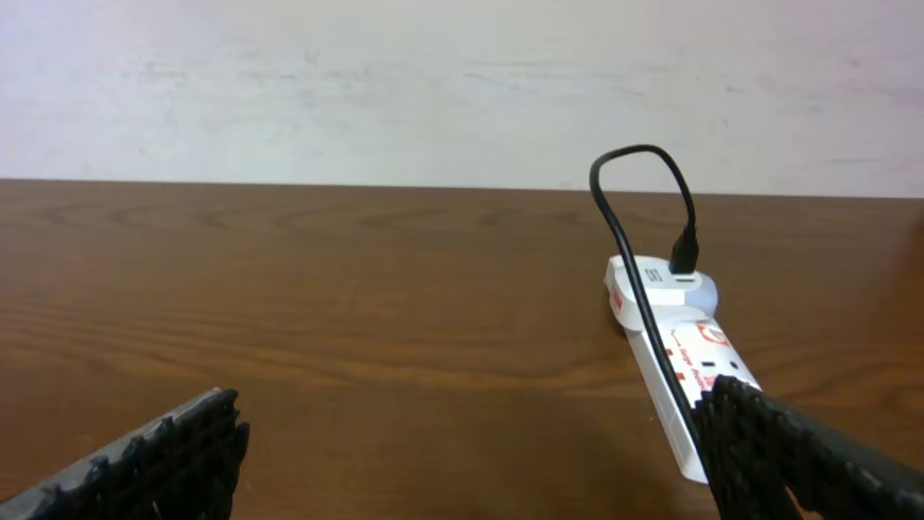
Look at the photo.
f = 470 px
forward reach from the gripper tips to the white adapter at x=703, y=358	18.1 cm
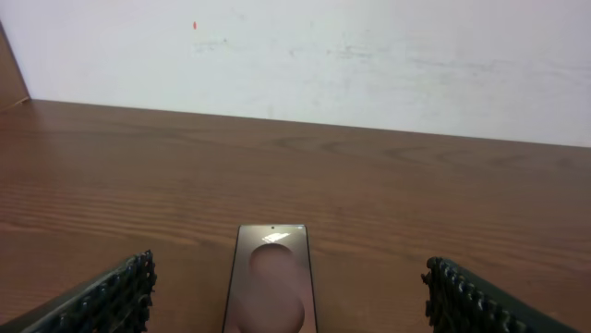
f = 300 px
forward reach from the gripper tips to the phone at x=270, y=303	11.1 cm
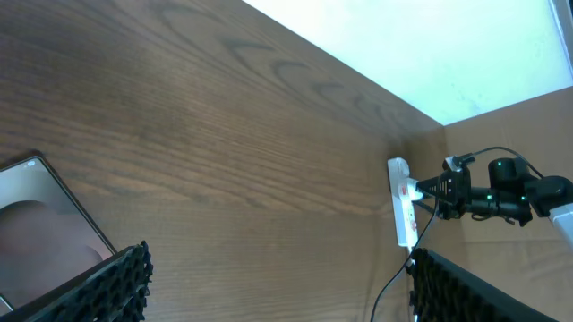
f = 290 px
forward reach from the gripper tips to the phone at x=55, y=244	12.5 cm
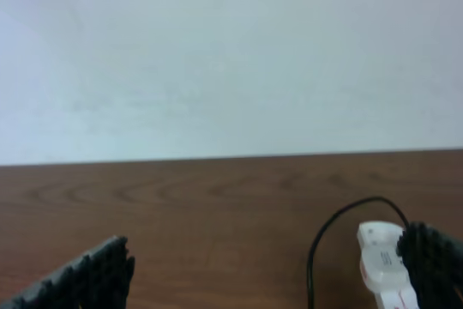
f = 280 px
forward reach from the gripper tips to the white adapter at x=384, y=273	15.6 cm
